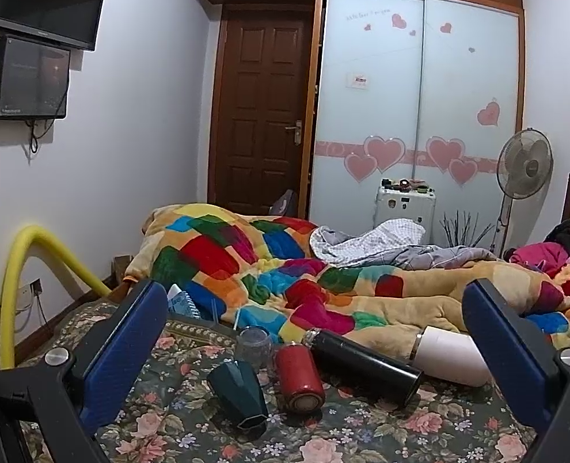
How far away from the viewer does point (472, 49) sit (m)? ~1.96 meters
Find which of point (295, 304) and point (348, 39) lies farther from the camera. point (348, 39)
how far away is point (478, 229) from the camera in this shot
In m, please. ~2.24 meters
